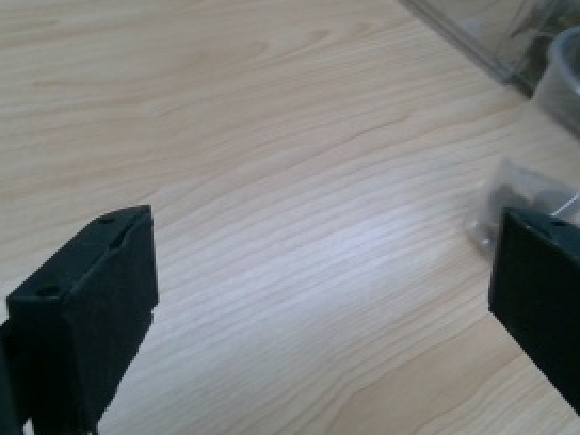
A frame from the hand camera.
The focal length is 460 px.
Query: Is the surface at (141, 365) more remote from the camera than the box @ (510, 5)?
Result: nope
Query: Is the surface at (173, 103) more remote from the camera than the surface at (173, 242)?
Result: yep
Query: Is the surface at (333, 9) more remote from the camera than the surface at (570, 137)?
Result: yep
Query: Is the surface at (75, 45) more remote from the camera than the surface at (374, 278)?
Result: yep
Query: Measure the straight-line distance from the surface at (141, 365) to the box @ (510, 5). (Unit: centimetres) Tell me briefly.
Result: Roughly 30.0 centimeters in a straight line.
